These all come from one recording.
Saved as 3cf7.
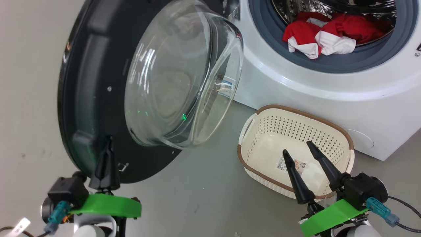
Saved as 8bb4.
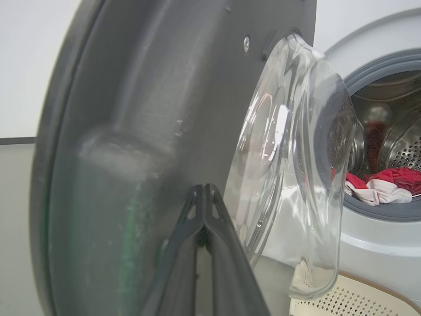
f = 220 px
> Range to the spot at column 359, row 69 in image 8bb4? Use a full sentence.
Relative to the camera, the spot at column 359, row 69 in image 8bb4 sits at a depth of 405 mm.
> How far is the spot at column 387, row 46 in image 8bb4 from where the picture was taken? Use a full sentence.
The photo places the spot at column 387, row 46 in image 8bb4 at a depth of 373 mm.
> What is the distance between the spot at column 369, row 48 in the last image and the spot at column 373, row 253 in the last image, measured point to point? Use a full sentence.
The spot at column 369, row 48 in the last image and the spot at column 373, row 253 in the last image are 445 mm apart.
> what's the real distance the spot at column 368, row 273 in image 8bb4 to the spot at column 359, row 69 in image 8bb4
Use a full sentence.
The estimated distance from the spot at column 359, row 69 in image 8bb4 to the spot at column 368, row 273 in image 8bb4 is 478 mm.
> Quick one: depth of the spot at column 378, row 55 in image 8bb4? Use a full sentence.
The depth of the spot at column 378, row 55 in image 8bb4 is 383 mm.
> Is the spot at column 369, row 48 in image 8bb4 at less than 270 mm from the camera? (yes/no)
no
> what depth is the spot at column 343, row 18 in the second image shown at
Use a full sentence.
The spot at column 343, row 18 in the second image shown lies at roughly 378 mm from the camera.
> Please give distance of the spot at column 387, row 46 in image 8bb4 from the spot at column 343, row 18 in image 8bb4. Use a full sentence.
As the crow flies, the spot at column 387, row 46 in image 8bb4 to the spot at column 343, row 18 in image 8bb4 is 92 mm.
